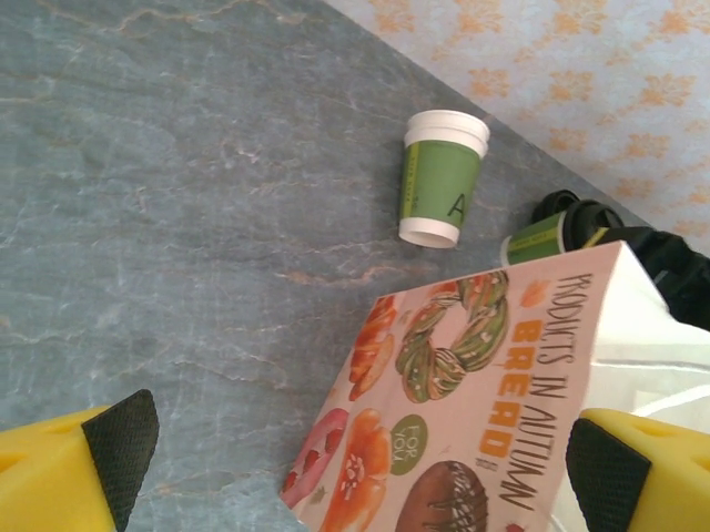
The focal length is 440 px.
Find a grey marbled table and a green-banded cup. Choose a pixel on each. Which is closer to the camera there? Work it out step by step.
Grey marbled table: pixel (166, 188), depth ≈ 38.5 cm
Green-banded cup: pixel (442, 180), depth ≈ 43.7 cm
Depths: 38.5 < 43.7
Closer: grey marbled table
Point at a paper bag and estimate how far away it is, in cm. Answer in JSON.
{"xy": [488, 377], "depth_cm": 25.1}
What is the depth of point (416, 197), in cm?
44.4
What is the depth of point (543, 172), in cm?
60.7
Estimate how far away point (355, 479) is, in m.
0.30
